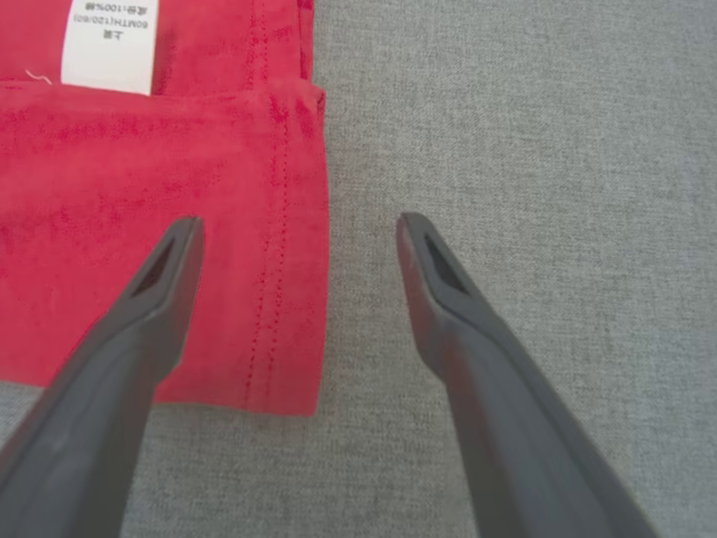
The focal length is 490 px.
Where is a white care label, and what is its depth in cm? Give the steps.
Position in the image: (110, 36)
Endpoints: (65, 34), (154, 43)
Apparent span = sqrt((154 - 65)^2 + (43 - 34)^2) = 89 px
True span ≈ 2.9 cm
Distance from the camera = focal length * true span / apparent span = 490 * 2.9 / 89 = 16.0 cm
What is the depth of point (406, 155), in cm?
16.6
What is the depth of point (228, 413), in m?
0.138
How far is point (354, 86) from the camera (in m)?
0.176
